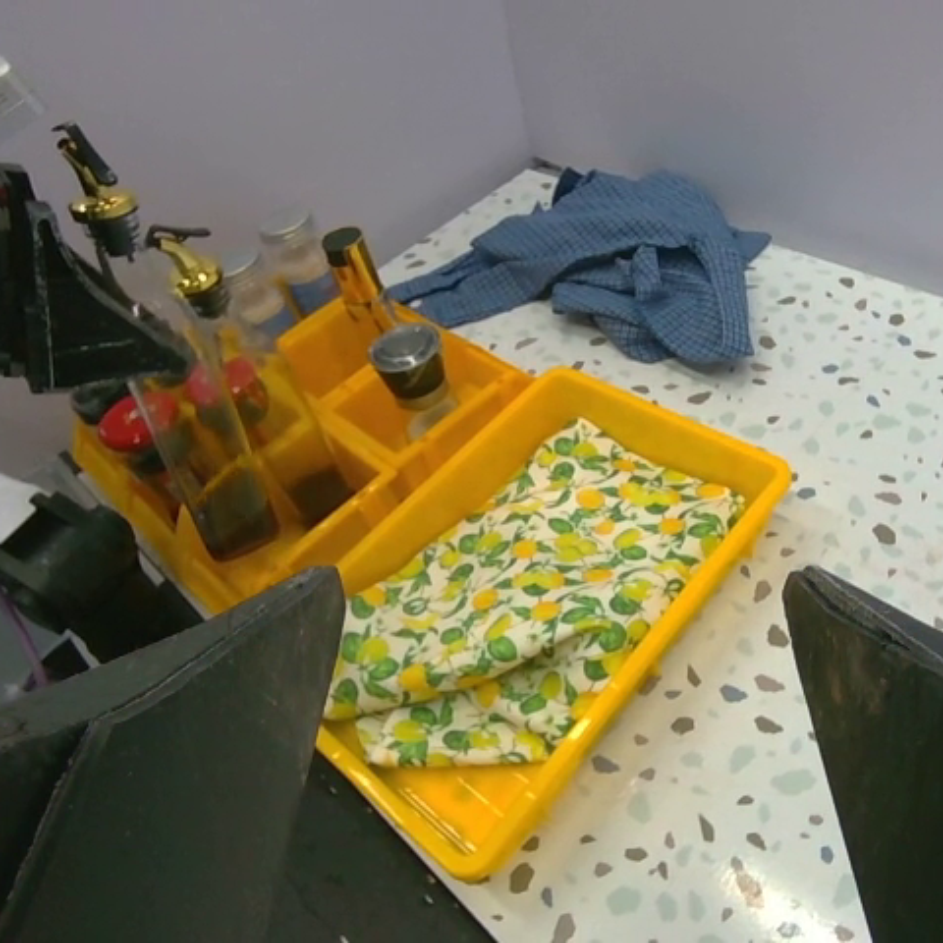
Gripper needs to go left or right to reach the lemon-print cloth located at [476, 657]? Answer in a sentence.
Compared with the jaws, the lemon-print cloth located at [476, 657] is off to the left.

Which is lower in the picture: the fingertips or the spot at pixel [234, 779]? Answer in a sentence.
In the picture, the spot at pixel [234, 779] appears lower than the fingertips.

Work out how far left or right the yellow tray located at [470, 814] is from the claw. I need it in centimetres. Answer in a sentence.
The side offset from the fingertips to the yellow tray located at [470, 814] works out to 6.3 centimetres to the left.

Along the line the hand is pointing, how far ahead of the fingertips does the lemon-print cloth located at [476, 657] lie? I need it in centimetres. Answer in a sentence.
The remaining forward travel before the fingers are even with the lemon-print cloth located at [476, 657] is 16.6 centimetres.

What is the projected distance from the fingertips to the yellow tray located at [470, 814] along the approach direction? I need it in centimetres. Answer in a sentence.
In the pointing direction, the distance still to close between the jaws and the yellow tray located at [470, 814] is 7.7 centimetres.

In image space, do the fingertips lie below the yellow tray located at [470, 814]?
No.

